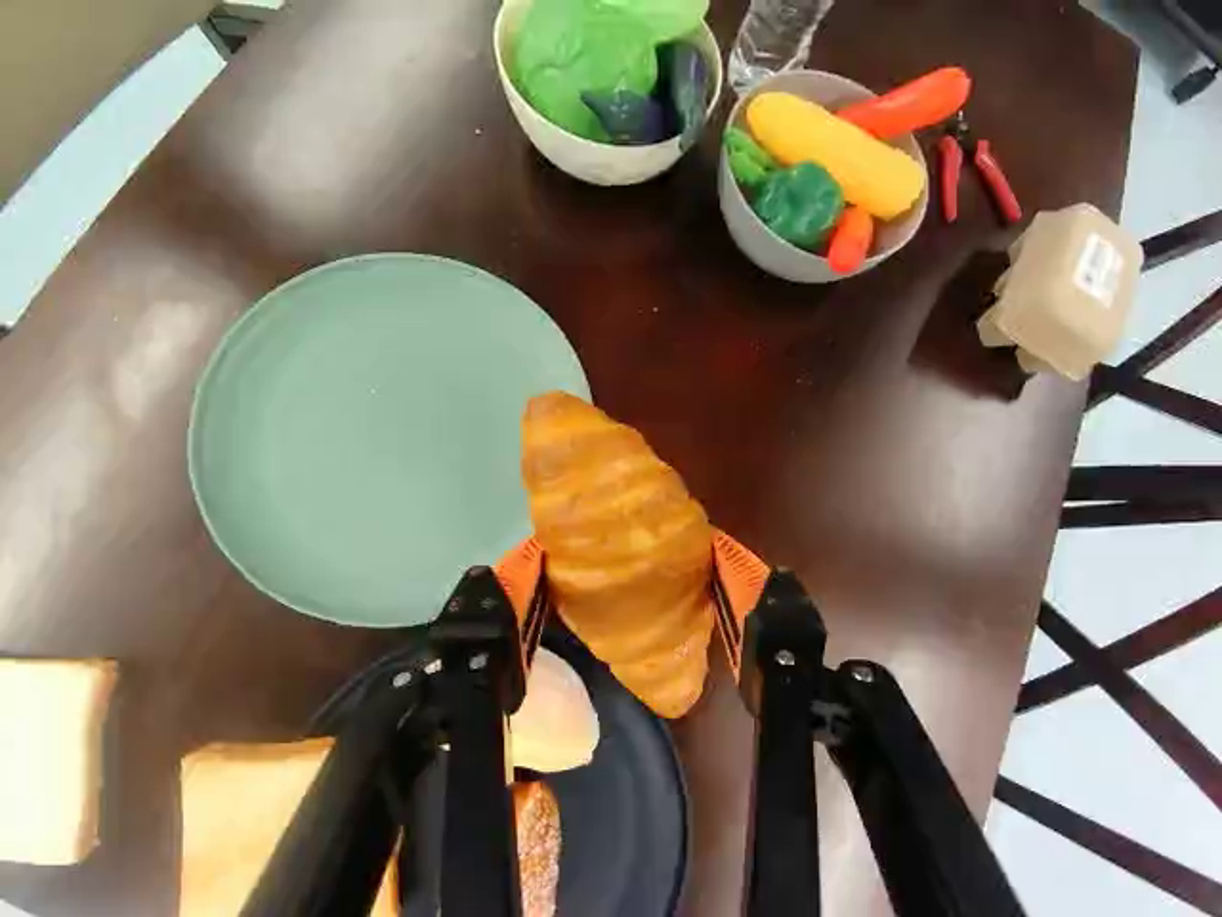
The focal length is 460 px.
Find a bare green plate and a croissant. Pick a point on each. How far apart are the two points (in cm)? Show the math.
Bare green plate: pixel (363, 438), depth ≈ 32.3 cm
Croissant: pixel (617, 553), depth ≈ 15.7 cm
Gap across the image ≈ 19.2 cm
Depth gap = 32.3 − 15.7 = 16.6 cm
Distance = √(gap across the image² + depth gap²) = √(19.2² + 16.6²) = 25.4 cm
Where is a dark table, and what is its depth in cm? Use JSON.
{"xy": [764, 375], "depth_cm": 38.0}
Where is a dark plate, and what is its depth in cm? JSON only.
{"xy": [640, 824], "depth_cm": 30.3}
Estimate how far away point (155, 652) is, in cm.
27.8
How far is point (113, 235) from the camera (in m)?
0.32
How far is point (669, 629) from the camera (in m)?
0.17
